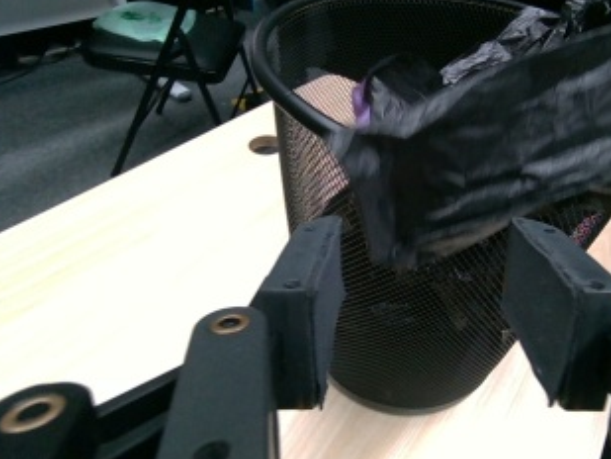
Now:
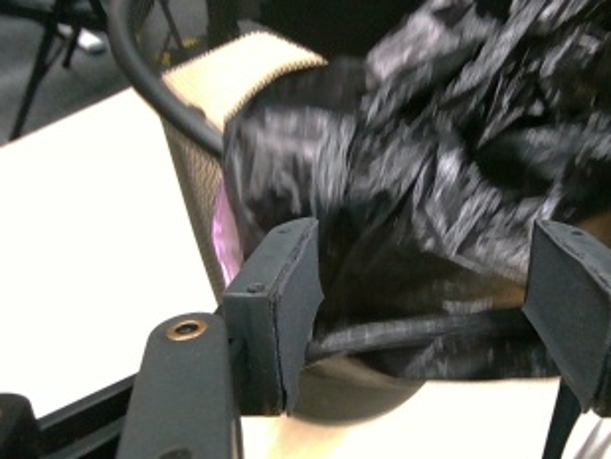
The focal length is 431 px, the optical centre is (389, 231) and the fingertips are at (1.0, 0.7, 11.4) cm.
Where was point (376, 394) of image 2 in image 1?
[438, 384]
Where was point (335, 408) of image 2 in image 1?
[397, 394]
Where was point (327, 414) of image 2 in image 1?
[390, 400]
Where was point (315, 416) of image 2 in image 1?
[379, 402]
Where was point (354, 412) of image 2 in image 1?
[416, 401]
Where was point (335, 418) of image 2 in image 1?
[398, 406]
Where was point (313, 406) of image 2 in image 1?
[376, 391]
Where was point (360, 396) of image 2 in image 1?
[422, 388]
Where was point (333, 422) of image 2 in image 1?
[396, 410]
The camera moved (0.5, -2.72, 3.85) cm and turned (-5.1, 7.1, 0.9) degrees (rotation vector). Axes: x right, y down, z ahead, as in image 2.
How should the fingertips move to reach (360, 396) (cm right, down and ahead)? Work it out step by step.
Match in image 1: (422, 388)
Lens distortion: small
With the camera's turn undone = (422, 388) rotated by (5.1, -7.1, -0.9) degrees = (370, 345)
Parallax in y = 345 - 396 = -51 px
Pixels from centre = 345 - 231 = 114 px
Depth = (focal length * move down - pixels from centre * move ahead) / parallax = (431 * (-2.72) - 114 * 3.85) / (-51) = (-1172.32 - 438.9) / (-51) = -1611.22 / (-51) = 31.6 cm
Right of the camera = (x - centre x) * depth / focal length = (360 - 389) * 31.6 / 431 = -2.1 cm
Down from the camera = (y - centre y) * depth / focal length = (396 - 231) * 31.6 / 431 = 12.1 cm
Offset = (right, down, depth) - fingertips = (-2.1, 12.1, 31.6) - (1.0, 0.7, 11.4) = (-3.1, 11.4, 20.2) cm
Would the fingertips close on that exact spot? no
